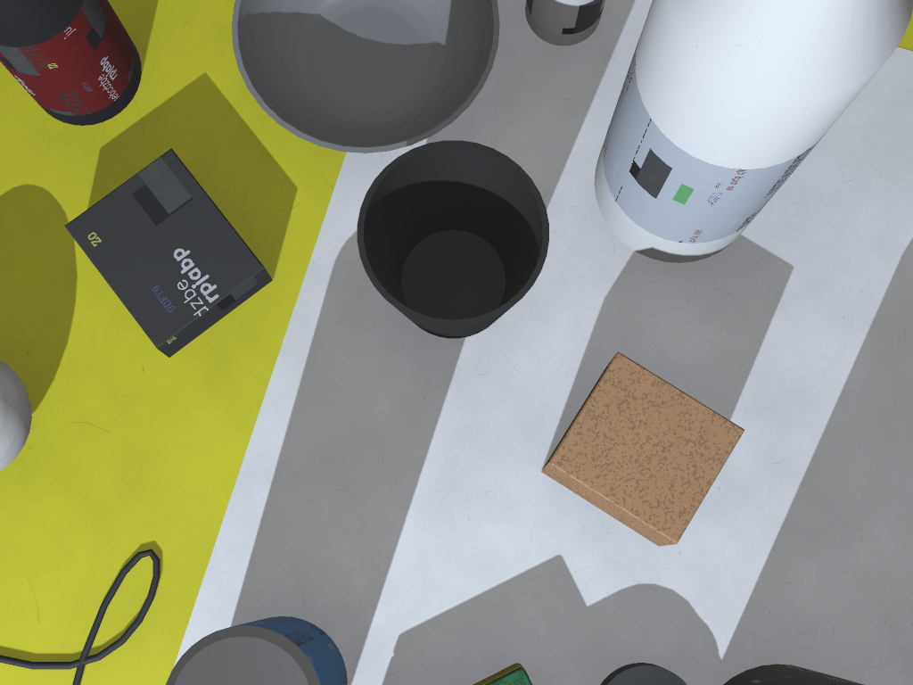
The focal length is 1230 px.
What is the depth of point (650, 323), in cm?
65.1
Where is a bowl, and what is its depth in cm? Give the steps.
Location: (365, 66)
Endpoints: (242, 76), (487, 76)
Size in pixels = 487 − 242 = 245 px
Actual size ≈ 12.5 cm
Depth = focal length × actual size ÷ size in pixels = 1230 × 12.5 ÷ 245 = 62.8 cm
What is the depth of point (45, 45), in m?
0.575
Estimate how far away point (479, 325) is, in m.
0.578
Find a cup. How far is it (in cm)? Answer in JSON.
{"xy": [453, 235], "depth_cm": 65.6}
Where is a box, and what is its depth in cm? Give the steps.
Location: (643, 451)
Endpoints: (578, 411), (707, 491)
Size in pixels = √((707 − 578)² + (491 − 411)²) = 152 px
Actual size ≈ 7.1 cm
Depth = focal length × actual size ÷ size in pixels = 1230 × 7.1 ÷ 152 = 57.5 cm
